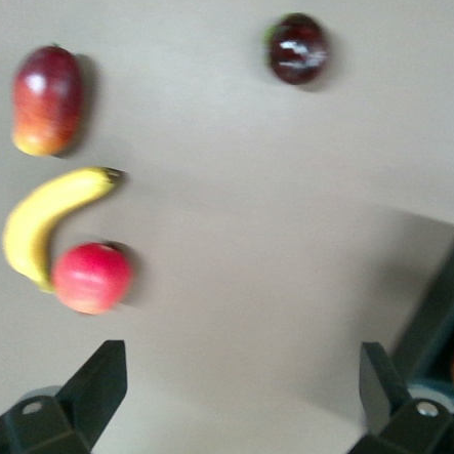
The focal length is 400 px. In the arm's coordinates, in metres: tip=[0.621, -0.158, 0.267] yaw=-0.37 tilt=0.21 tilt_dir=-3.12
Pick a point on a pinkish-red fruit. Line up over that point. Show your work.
Pinkish-red fruit: pixel (92, 278)
Going straight down, the gripper lands at: (307, 228)
Gap right in the image ≈ -0.224 m
Gap up in the image ≈ -0.046 m
Image right, in the arm's axes = (cos(yaw), sin(yaw)) = (cos(-0.37), sin(-0.37)) = (0.932, -0.362)
Image up, in the arm's axes = (-sin(yaw), cos(yaw)) = (0.362, 0.932)
Move = gap right * image right + gap up * image up = -0.224 * (0.932, -0.362) + (-0.046) * (0.362, 0.932) = (-0.225, 0.038) m
Target = tip + move = (0.621, -0.158) + (-0.225, 0.038) = (0.396, -0.120) m
Length of the move = sqrt((-0.225)^2 + 0.038^2) = 0.228 m
Lined up already (within 0.02 m)? 0.228 >= 0.02, so no
